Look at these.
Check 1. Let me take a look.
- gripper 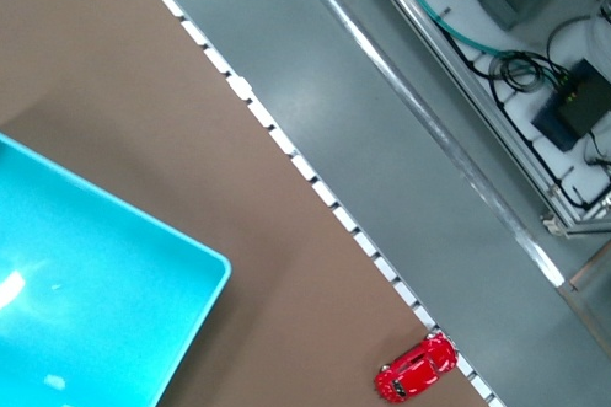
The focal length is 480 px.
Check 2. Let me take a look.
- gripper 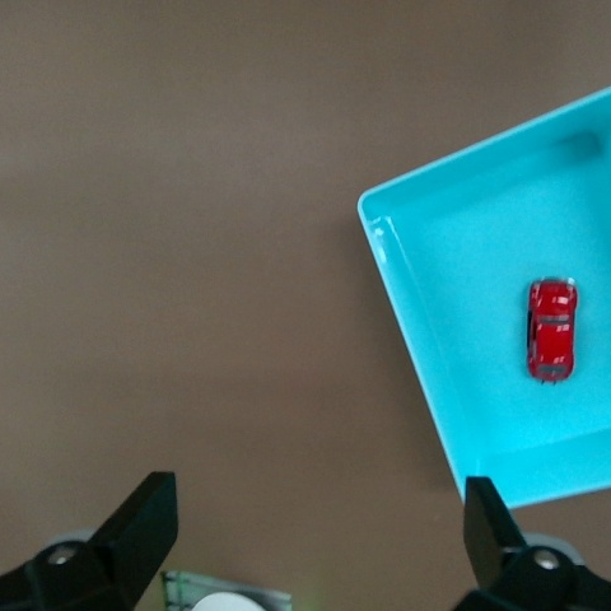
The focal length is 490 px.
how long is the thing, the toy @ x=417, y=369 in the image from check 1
4.2 inches, roughly.
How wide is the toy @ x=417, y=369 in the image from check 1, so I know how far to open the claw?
It's about 1.9 inches across.
